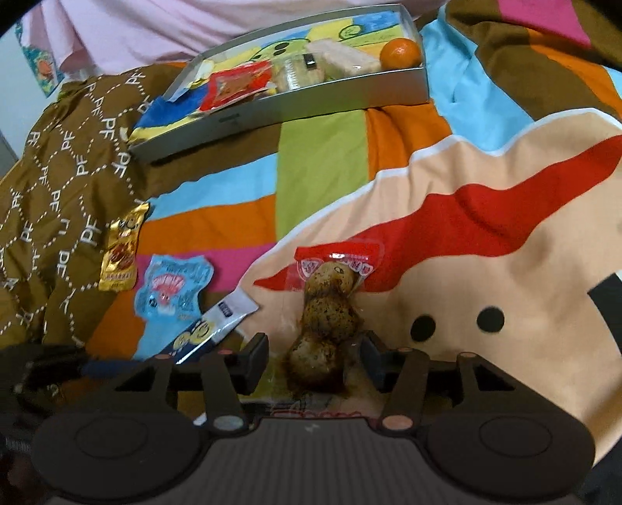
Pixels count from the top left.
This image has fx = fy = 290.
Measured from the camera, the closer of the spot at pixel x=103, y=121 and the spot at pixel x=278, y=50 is the spot at pixel x=103, y=121.
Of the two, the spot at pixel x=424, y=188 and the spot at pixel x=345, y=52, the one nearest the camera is the spot at pixel x=424, y=188.
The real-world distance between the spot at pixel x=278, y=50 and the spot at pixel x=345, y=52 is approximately 7.4 inches.
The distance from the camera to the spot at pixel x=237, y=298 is 8.3 inches.
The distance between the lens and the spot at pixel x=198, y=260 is 9.4 inches.
